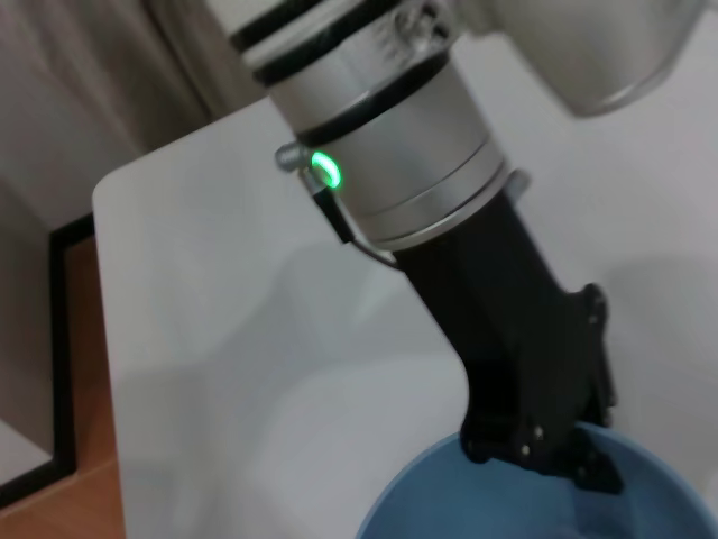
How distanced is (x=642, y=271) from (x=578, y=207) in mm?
71

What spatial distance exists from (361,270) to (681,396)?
227 millimetres

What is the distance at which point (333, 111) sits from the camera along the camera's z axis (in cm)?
22.9

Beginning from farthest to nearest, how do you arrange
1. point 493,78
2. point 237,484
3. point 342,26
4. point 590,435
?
point 493,78, point 237,484, point 590,435, point 342,26

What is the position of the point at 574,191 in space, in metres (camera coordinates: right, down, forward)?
(0.147, -0.056, 0.480)

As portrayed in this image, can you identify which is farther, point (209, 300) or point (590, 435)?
point (209, 300)

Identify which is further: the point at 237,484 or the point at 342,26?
the point at 237,484

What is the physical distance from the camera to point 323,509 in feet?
1.27

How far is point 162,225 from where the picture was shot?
611 millimetres

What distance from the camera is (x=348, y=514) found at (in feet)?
1.24

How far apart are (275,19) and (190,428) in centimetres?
31.4

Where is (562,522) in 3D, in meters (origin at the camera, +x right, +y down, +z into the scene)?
(0.097, 0.125, 0.341)

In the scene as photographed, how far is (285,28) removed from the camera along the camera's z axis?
21.7 cm

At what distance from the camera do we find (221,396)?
0.46 metres

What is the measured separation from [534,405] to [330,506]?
6.50 inches

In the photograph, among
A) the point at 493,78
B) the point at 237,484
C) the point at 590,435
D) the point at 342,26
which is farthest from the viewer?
the point at 493,78

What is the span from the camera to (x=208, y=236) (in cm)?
58.0

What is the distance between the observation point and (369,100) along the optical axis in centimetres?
22.7

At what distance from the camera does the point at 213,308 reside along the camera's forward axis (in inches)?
20.54

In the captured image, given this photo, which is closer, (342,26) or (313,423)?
(342,26)

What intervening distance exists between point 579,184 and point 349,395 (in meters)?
0.22

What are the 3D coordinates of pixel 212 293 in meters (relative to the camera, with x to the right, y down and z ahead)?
(-0.121, 0.018, 0.532)

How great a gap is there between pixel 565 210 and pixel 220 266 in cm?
27.0
